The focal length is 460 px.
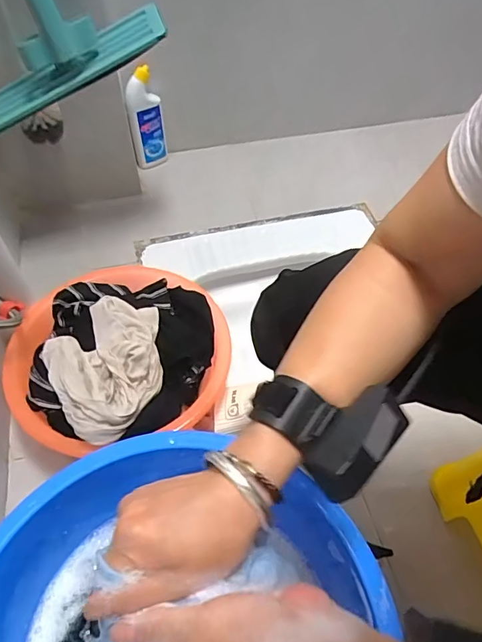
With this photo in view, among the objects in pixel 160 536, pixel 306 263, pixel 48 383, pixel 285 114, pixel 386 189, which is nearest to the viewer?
pixel 160 536

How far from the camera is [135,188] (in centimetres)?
127.1

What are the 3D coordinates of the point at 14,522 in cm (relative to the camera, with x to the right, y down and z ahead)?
(-19.4, 17.4, 39.6)

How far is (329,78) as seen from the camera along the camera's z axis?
1.089m

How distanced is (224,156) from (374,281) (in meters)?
1.008

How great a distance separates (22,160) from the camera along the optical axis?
3.351 feet

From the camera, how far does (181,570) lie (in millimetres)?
244

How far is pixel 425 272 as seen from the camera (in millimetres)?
307

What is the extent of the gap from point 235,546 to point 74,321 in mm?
583

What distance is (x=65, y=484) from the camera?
0.411 m

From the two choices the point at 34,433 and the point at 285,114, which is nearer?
the point at 34,433

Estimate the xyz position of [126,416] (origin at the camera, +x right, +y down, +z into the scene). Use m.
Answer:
(-0.156, 0.131, 0.632)

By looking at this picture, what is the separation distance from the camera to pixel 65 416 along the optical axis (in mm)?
648

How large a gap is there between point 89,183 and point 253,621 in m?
1.146

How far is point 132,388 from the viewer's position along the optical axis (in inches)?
25.53

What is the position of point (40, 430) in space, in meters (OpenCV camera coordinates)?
(-0.288, 0.158, 0.667)

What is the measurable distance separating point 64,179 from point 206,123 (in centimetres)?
36.7

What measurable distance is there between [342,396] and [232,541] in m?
0.116

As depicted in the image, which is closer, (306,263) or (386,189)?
(306,263)

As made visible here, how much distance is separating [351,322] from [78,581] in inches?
15.39

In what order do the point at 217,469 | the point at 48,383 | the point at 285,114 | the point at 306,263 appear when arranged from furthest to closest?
the point at 285,114, the point at 306,263, the point at 48,383, the point at 217,469

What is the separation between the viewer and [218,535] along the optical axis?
0.843 ft

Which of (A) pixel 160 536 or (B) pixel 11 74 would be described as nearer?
(A) pixel 160 536
